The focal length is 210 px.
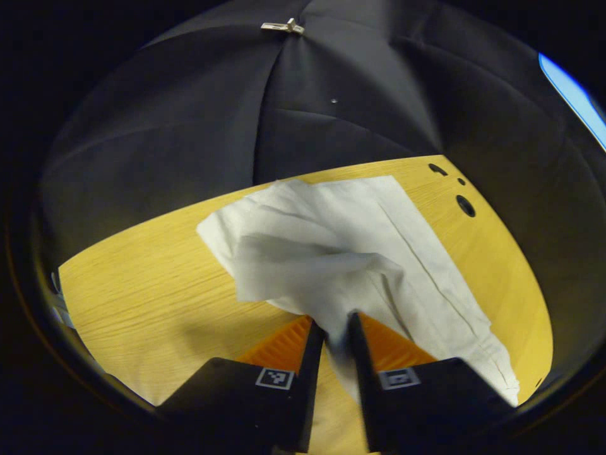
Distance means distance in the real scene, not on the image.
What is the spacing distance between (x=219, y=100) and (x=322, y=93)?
0.24m

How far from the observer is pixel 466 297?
145mm

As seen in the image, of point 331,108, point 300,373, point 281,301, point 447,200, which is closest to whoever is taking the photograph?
point 300,373

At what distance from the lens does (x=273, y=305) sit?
131 millimetres

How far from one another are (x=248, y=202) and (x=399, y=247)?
0.14m

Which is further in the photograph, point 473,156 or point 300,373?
point 473,156

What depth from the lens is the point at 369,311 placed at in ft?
0.42

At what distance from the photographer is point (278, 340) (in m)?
0.09

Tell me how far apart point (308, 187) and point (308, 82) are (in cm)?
39.1

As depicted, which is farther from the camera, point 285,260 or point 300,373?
point 285,260

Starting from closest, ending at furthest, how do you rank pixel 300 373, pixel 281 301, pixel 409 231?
pixel 300 373, pixel 281 301, pixel 409 231

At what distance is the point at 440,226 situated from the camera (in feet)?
0.71

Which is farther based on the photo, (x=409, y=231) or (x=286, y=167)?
(x=286, y=167)

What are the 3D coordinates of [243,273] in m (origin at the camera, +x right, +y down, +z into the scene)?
(-0.041, 0.036, 0.132)

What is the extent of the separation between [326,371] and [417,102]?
1.866ft

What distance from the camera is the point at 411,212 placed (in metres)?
0.21

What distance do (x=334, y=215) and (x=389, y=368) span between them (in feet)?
0.47

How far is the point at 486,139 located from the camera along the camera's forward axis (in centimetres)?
24.9

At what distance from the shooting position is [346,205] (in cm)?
18.9

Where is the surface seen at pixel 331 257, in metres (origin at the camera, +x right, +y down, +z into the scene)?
(0.020, 0.025, 0.146)

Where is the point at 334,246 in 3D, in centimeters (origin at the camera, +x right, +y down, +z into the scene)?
(2.5, 1.7, 15.7)

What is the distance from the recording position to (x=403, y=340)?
0.08 meters

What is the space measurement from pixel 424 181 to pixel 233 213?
0.955 feet
